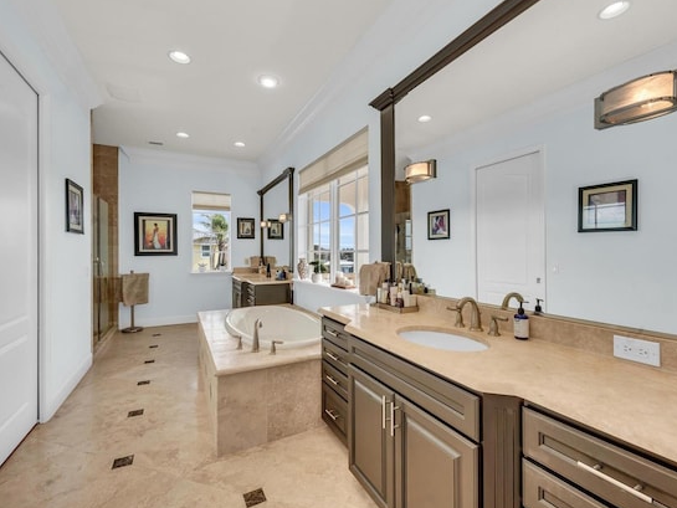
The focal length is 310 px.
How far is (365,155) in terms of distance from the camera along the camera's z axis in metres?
2.65

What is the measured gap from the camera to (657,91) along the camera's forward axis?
966 millimetres

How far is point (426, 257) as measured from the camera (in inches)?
76.1

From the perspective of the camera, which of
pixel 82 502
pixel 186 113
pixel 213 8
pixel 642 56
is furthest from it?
pixel 186 113

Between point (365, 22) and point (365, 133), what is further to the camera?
point (365, 133)

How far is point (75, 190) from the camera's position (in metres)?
2.88

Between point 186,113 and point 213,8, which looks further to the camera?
point 186,113

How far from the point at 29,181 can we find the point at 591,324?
3.40 m

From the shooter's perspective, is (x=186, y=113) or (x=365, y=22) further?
(x=186, y=113)

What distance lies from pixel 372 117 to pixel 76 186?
285cm

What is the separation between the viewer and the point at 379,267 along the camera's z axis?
7.42ft

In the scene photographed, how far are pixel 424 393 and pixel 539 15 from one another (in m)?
1.63

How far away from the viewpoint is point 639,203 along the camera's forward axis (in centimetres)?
101

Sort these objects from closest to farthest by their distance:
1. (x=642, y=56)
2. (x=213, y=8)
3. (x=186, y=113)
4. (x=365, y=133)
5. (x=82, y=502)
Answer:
(x=642, y=56)
(x=82, y=502)
(x=213, y=8)
(x=365, y=133)
(x=186, y=113)

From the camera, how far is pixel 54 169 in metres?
2.45

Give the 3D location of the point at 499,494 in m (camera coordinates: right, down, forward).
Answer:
(0.48, 0.71, 0.93)

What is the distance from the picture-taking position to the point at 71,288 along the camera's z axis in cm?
284

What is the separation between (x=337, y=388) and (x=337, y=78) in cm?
259

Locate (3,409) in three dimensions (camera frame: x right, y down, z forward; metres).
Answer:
(-2.06, 0.95, 1.89)

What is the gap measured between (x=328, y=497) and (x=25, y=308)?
238 cm

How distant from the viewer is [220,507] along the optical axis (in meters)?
1.58

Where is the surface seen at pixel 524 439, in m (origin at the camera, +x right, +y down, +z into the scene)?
(0.52, 0.52, 0.88)

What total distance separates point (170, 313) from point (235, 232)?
5.88ft
